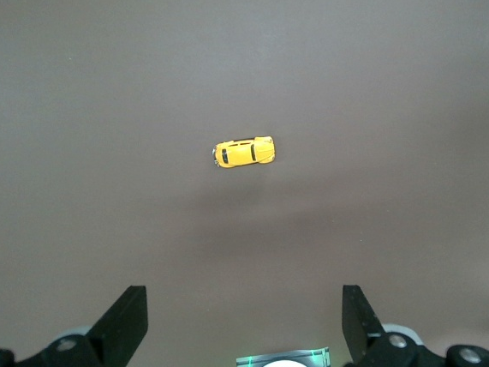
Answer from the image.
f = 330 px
(1) More than 10 cm wide: is that true of the car located at 245,152?
Solution: no
(2) how long the car located at 245,152 is?
Solution: 10.8 cm
